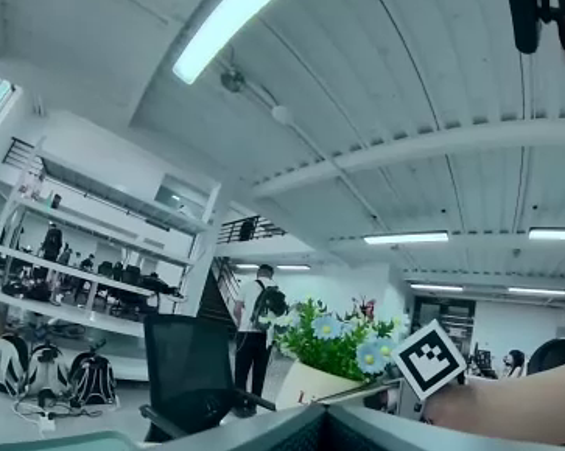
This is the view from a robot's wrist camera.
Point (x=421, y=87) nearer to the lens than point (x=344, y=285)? Yes
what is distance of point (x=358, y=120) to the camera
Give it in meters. 2.07 m
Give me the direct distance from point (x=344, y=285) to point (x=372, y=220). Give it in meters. 1.61 m
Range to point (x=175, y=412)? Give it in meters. 0.69 m
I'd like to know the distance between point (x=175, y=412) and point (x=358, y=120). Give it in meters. 2.43 m
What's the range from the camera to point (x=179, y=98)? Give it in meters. 2.39 m
